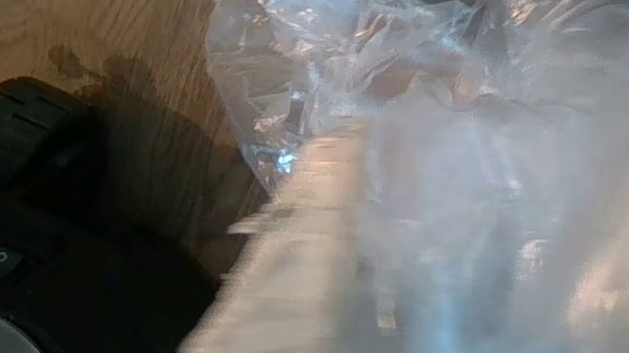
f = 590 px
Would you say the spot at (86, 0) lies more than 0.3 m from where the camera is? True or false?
true

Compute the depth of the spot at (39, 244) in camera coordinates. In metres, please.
approx. 0.364 m

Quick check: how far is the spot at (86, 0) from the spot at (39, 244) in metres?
approx. 0.242 m

